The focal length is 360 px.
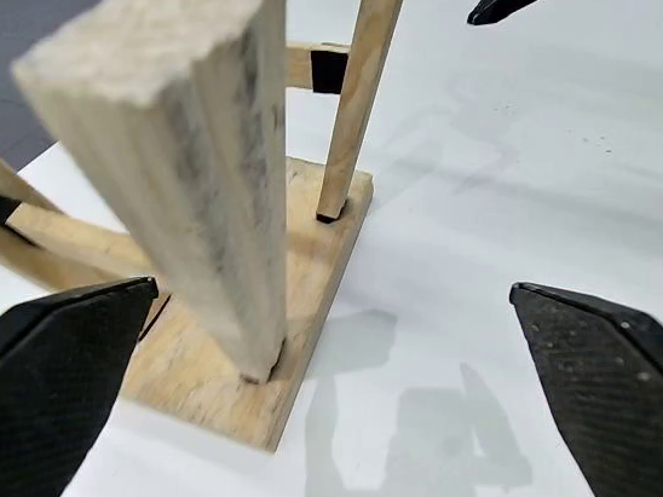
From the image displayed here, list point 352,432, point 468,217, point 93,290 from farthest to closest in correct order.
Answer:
point 468,217 → point 352,432 → point 93,290

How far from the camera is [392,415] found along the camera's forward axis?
0.235 metres

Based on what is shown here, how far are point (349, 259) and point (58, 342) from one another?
249mm

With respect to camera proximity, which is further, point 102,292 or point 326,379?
point 326,379

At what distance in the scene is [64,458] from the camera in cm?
6.7

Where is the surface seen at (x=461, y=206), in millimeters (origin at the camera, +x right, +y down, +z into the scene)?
(121, -39, 339)

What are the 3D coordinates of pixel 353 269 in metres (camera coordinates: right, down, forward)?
(0.019, 0.017, 0.303)

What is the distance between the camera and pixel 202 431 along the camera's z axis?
0.232 metres

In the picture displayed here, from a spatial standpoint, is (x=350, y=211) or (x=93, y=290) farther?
(x=350, y=211)

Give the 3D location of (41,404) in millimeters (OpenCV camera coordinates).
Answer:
(-50, 27, 63)

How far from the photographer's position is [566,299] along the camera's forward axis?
77 mm

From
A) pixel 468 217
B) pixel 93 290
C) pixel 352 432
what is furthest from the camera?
pixel 468 217

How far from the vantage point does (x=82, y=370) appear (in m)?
0.074

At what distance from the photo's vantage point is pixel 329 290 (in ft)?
0.896

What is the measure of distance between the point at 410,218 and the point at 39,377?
302 millimetres

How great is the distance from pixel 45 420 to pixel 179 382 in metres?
0.175

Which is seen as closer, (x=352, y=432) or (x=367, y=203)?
(x=352, y=432)

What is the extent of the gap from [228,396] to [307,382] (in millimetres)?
56

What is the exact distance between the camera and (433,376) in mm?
250

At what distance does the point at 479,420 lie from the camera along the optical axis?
232 mm

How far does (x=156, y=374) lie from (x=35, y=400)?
185 millimetres

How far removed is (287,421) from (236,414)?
1.50 inches

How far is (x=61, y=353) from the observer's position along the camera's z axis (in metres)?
0.068
